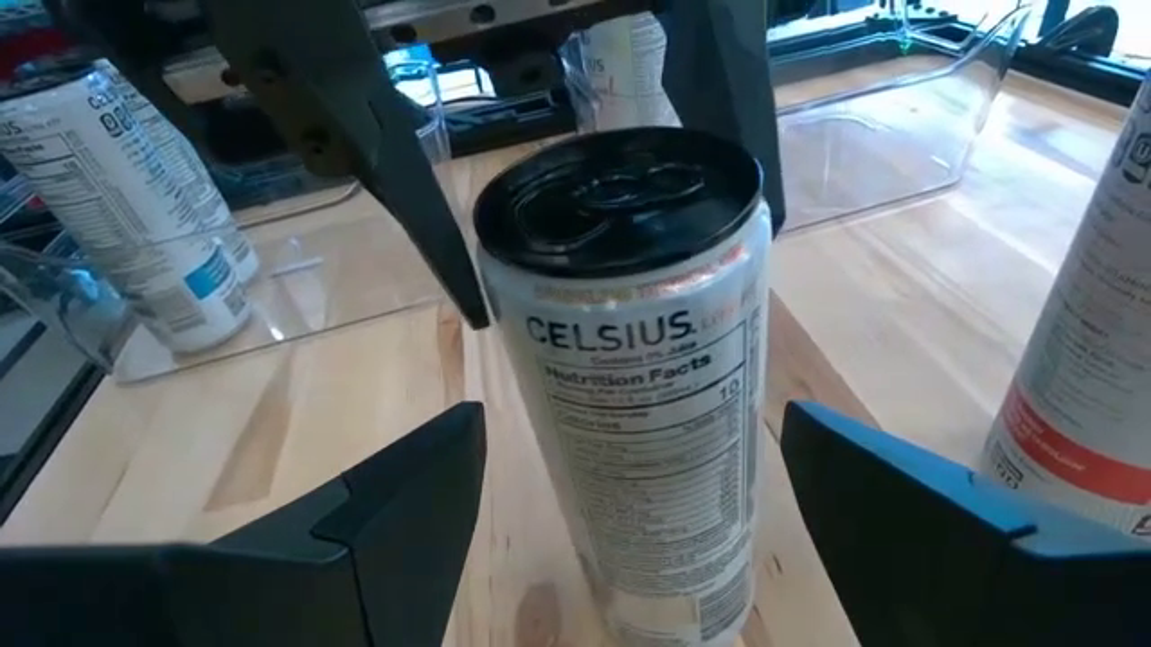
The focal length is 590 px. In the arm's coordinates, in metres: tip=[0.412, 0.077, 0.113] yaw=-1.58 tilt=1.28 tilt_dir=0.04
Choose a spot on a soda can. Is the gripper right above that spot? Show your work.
Soda can: pixel (1069, 441)
Spot straight below the gripper: (642, 422)
Error right in the picture ~ 0.125 m
Error up in the picture ~ 0.042 m, after correcting for the viewing angle (in raw pixels, the point is below the landing spot)
Picture right, in the arm's axes = (cos(yaw), sin(yaw)) = (cos(-1.58), sin(-1.58)) = (-0.009, -1.000)
Picture up, in the arm's axes = (-sin(yaw), cos(yaw)) = (1.000, -0.009)
Move = error right * picture right + error up * picture up = 0.125 * (-0.009, -1.000) + 0.042 * (1.000, -0.009) = (0.041, -0.125) m
Target = tip + move = (0.412, 0.077) + (0.041, -0.125) = (0.453, -0.048) m
Distance to move = sqrt(0.041**2 + (-0.125)**2) = 0.132 m
Lined up (within 0.02 m)? 0.132 >= 0.02, so no
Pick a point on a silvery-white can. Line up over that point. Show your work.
Silvery-white can: pixel (177, 168)
Spot straight below the gripper: (642, 422)
Error right in the picture ~ -0.262 m
Error up in the picture ~ 0.257 m
Picture right, in the arm's axes = (cos(yaw), sin(yaw)) = (cos(-1.58), sin(-1.58)) = (-0.009, -1.000)
Picture up, in the arm's axes = (-sin(yaw), cos(yaw)) = (1.000, -0.009)
Move = error right * picture right + error up * picture up = -0.262 * (-0.009, -1.000) + 0.257 * (1.000, -0.009) = (0.259, 0.260) m
Target = tip + move = (0.412, 0.077) + (0.259, 0.260) = (0.671, 0.337) m
Distance to move = sqrt(0.259**2 + 0.260**2) = 0.367 m
Lined up before moving (within 0.02 m)? 0.367 >= 0.02, so no
